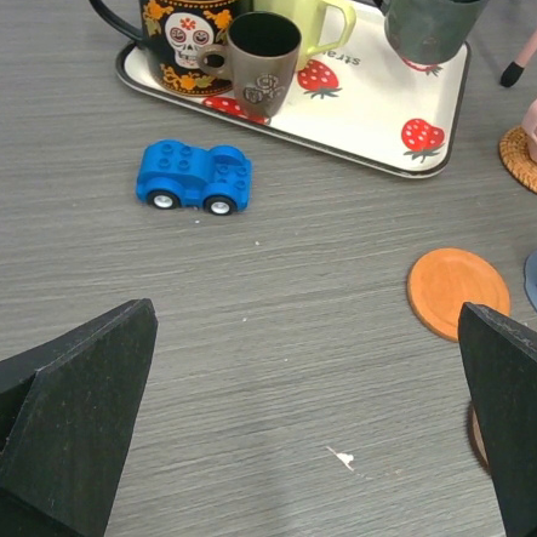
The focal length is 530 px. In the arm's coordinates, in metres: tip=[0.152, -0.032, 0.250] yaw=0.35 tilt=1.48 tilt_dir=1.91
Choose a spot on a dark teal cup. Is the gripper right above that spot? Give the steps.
Dark teal cup: pixel (434, 6)
Where the gripper would land: (256, 482)
Offset right in the image ≈ 0.127 m
Offset up in the image ≈ 0.369 m
Image right, in the arm's axes = (cos(yaw), sin(yaw)) = (cos(0.35), sin(0.35)) = (0.939, 0.343)
Image up, in the arm's axes = (-sin(yaw), cos(yaw)) = (-0.343, 0.939)
Move = offset right × image right + offset up × image up = 0.127 × (0.939, 0.343) + 0.369 × (-0.343, 0.939) = (-0.007, 0.390) m
Target = tip + move = (0.152, -0.032) + (-0.007, 0.390) = (0.145, 0.358) m
Length of the move = √((-0.007)² + 0.390²) = 0.390 m
Lined up (within 0.02 m)? 0.390 ≥ 0.02, so no
